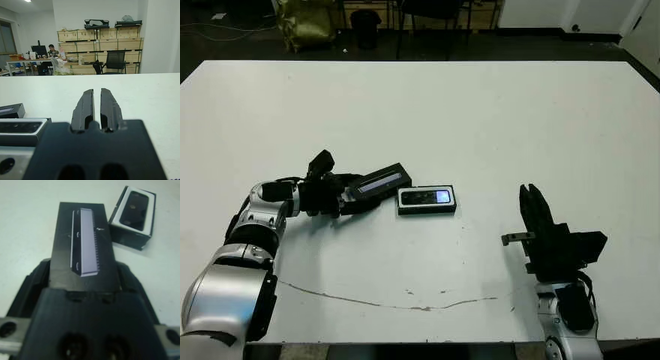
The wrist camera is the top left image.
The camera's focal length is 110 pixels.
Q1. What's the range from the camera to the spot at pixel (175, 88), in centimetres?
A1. 38 centimetres

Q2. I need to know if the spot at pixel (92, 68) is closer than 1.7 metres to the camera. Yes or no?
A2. no

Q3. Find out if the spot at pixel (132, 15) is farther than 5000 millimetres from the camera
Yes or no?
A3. no

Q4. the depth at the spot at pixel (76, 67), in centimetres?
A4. 276 centimetres

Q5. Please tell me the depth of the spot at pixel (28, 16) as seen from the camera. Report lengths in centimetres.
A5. 427 centimetres

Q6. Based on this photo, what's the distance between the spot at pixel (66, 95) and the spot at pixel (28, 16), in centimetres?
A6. 518 centimetres

